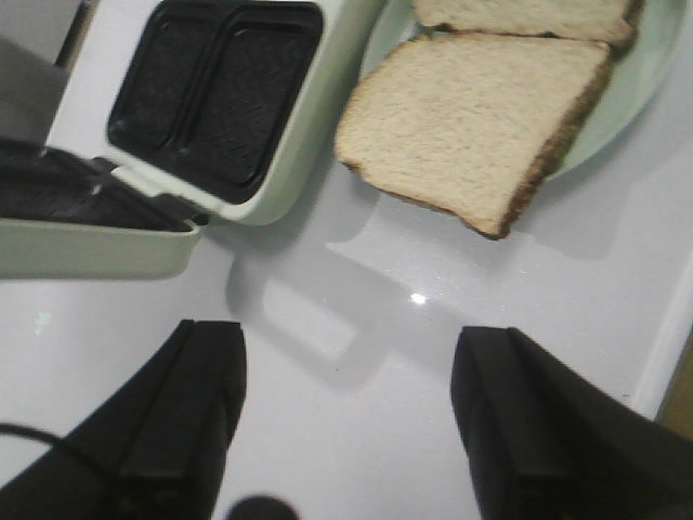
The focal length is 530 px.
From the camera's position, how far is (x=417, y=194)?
279mm

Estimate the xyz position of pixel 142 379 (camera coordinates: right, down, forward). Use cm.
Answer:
(-3.4, 2.4, 9.0)

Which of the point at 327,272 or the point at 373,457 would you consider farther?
the point at 327,272

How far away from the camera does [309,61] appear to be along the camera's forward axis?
1.085 feet

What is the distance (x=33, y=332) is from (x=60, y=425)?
142mm

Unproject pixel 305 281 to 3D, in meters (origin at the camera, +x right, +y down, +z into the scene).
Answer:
(-0.029, 0.031, 0.368)

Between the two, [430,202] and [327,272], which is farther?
[327,272]

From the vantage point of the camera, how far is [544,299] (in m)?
0.261

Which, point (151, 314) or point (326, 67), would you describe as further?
point (151, 314)

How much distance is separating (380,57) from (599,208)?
0.570 ft

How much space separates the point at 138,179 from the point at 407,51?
219mm

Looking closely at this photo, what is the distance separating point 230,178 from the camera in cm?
35.3

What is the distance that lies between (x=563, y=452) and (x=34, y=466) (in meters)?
0.073

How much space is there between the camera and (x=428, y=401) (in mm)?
290

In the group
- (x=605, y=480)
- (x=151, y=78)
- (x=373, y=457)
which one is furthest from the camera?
(x=151, y=78)

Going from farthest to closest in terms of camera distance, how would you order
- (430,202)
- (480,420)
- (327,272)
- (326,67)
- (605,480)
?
(327,272), (326,67), (430,202), (480,420), (605,480)

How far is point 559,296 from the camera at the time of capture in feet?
0.845

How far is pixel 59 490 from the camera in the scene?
67 millimetres

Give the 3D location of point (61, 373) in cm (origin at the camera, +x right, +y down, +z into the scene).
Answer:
(-30.5, 14.6, 57.0)

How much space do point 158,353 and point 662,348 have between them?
0.217 metres

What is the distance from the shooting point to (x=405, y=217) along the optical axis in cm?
32.6

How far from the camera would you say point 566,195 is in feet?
0.869

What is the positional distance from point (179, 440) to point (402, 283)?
246 millimetres
